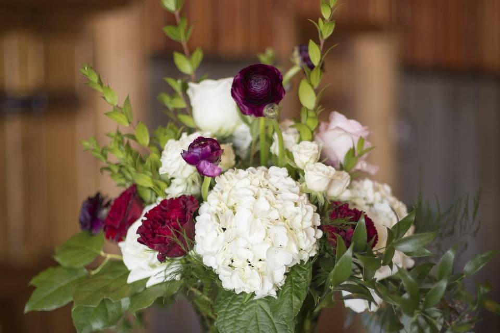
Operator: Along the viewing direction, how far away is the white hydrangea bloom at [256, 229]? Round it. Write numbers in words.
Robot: ninety-two centimetres
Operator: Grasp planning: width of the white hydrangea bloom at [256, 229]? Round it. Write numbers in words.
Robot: fourteen centimetres
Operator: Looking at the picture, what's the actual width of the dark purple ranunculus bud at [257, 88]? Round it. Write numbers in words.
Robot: six centimetres
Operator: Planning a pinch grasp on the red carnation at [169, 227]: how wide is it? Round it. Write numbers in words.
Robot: seven centimetres
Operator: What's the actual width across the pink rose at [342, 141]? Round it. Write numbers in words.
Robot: nine centimetres
